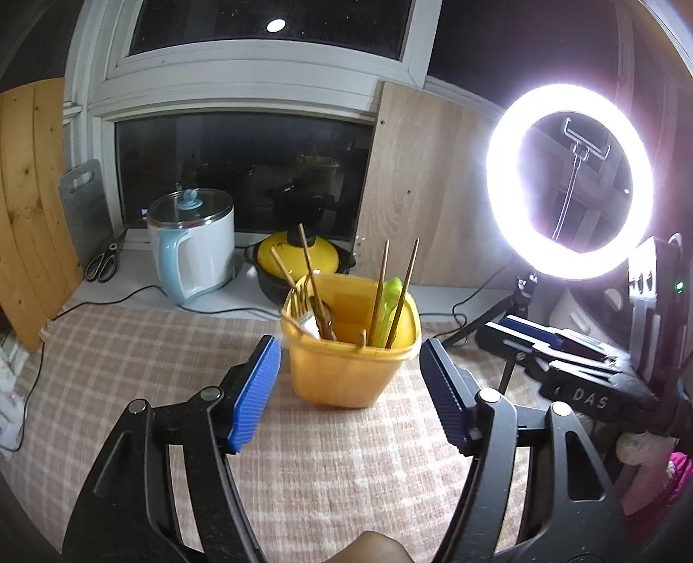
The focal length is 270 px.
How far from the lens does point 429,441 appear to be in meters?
0.296

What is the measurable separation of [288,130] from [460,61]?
0.420 m

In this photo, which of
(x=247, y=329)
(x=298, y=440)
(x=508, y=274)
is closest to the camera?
(x=298, y=440)

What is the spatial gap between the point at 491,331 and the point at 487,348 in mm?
12

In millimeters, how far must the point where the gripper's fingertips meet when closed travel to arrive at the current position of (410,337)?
171

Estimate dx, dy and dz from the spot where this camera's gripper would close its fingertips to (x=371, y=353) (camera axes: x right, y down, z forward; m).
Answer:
(0.022, 0.038, 0.109)

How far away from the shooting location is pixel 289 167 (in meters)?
0.536

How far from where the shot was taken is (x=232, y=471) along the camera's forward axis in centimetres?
21.8

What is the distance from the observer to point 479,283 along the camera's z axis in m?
0.640

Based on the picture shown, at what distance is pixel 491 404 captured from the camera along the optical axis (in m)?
0.064

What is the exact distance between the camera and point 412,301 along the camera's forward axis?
31.4 centimetres

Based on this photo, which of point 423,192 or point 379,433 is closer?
point 379,433

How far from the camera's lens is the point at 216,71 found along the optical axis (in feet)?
1.098

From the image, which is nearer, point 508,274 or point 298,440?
point 298,440

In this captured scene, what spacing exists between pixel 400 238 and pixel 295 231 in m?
0.220

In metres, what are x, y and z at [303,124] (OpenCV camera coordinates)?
(-0.091, -0.307, 0.482)

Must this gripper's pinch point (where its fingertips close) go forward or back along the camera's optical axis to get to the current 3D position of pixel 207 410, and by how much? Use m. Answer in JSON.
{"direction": "back", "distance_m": 0.071}

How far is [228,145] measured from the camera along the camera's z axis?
479 mm

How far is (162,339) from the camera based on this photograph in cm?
33.6

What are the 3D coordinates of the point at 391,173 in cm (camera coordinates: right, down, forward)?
(8.2, -18.9, 47.2)

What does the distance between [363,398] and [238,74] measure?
1.830 feet

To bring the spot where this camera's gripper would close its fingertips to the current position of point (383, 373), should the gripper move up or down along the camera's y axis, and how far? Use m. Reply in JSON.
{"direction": "down", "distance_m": 0.069}

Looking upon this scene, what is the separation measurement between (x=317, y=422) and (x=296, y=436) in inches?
1.36

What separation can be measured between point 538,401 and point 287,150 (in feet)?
2.313

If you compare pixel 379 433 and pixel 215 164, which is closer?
pixel 379 433

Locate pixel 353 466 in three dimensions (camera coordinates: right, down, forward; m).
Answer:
(0.007, 0.228, 0.256)

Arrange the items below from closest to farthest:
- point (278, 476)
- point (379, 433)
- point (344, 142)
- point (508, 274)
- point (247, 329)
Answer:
1. point (278, 476)
2. point (379, 433)
3. point (247, 329)
4. point (344, 142)
5. point (508, 274)
